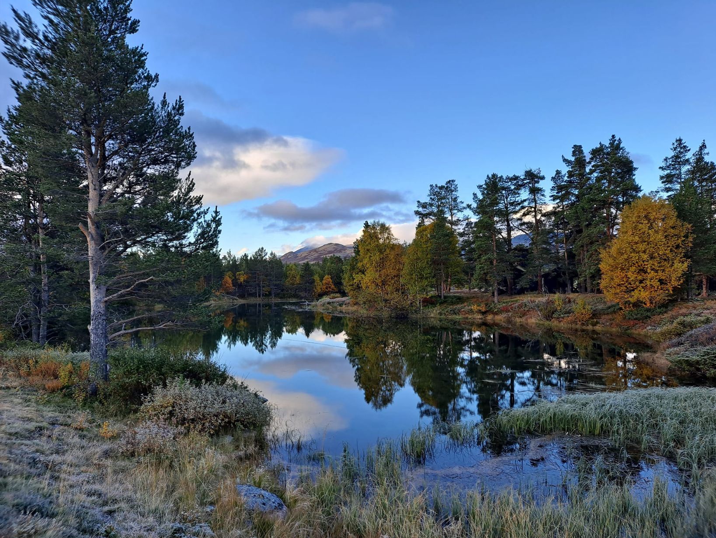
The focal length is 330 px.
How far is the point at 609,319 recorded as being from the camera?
103 feet

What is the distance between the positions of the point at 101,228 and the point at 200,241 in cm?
332

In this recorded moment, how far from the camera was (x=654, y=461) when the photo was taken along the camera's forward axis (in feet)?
26.2

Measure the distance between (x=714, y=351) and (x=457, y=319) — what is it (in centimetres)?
2872

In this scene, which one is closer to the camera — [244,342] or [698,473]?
[698,473]

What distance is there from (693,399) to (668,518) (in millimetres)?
7721

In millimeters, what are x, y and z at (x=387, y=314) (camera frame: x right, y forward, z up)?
(4358, 49406, -6651)

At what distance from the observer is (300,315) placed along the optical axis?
57.4 metres

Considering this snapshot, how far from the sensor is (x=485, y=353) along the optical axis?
23.5 m

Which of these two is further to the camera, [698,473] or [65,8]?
[65,8]

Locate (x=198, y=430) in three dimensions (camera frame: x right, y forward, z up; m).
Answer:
(-4.37, 9.16, -4.41)

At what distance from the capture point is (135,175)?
13.0 m

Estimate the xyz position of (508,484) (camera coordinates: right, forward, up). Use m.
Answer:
(3.21, 7.16, -4.60)

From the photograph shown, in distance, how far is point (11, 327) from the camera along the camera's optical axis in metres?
17.8

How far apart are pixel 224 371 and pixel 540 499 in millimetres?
12052

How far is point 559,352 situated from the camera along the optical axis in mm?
22453

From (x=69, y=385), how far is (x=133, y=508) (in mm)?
9355

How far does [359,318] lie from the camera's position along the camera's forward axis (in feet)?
167

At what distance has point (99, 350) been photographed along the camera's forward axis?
1153 cm

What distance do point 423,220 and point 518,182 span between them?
15863 mm

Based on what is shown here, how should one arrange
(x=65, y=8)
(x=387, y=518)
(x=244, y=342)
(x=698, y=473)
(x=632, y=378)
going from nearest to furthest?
(x=387, y=518)
(x=698, y=473)
(x=65, y=8)
(x=632, y=378)
(x=244, y=342)

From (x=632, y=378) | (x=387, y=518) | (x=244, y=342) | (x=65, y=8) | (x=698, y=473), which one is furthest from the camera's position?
(x=244, y=342)

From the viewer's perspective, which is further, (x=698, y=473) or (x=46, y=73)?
(x=46, y=73)
